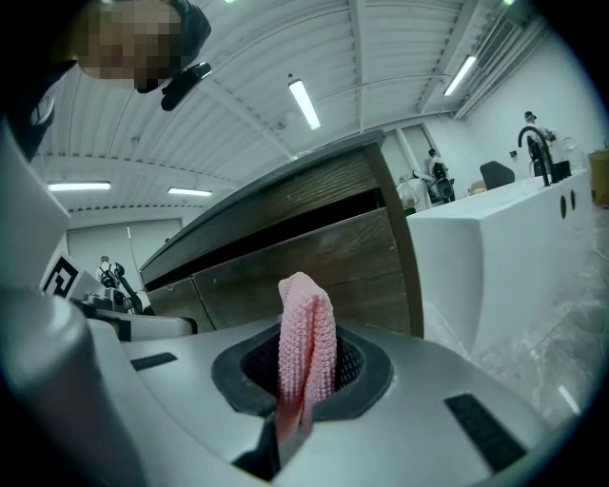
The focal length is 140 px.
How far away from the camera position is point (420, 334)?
150 millimetres

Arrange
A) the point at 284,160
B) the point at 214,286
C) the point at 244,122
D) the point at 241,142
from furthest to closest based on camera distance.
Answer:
the point at 284,160, the point at 241,142, the point at 244,122, the point at 214,286

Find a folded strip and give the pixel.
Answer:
(305,341)

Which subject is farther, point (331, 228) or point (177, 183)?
point (177, 183)

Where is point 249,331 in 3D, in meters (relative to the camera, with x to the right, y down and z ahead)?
(-0.032, 0.052, 0.073)

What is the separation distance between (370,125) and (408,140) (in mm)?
1073

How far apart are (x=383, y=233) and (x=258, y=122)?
2947 millimetres

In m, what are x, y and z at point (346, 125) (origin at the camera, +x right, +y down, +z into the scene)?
(1.023, -2.899, 2.892)

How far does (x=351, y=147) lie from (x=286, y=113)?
304.4 cm

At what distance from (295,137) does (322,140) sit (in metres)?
0.74

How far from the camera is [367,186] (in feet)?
0.48

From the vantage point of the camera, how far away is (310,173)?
16.1cm

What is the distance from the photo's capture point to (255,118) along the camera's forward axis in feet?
6.34

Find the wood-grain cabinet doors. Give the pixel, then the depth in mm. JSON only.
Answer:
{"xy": [313, 262], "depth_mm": 177}

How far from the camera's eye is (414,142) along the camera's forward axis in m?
2.71

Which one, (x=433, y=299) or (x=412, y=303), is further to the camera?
(x=433, y=299)

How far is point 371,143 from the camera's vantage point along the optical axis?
13.8cm

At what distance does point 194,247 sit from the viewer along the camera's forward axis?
229 millimetres

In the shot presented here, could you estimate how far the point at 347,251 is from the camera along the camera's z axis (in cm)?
16.4
